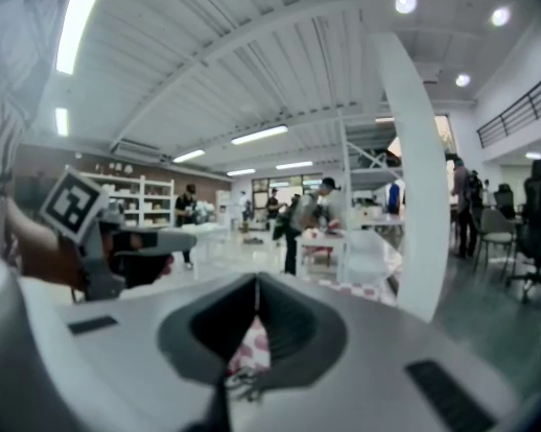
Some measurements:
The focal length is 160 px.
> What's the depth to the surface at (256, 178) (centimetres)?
That's 499 centimetres.
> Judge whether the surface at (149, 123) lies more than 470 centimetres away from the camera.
No
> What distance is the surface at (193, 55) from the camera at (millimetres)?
It's about 1075 millimetres away.
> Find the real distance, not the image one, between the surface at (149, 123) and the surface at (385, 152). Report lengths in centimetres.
roughly 390 centimetres
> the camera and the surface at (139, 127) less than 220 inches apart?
Yes
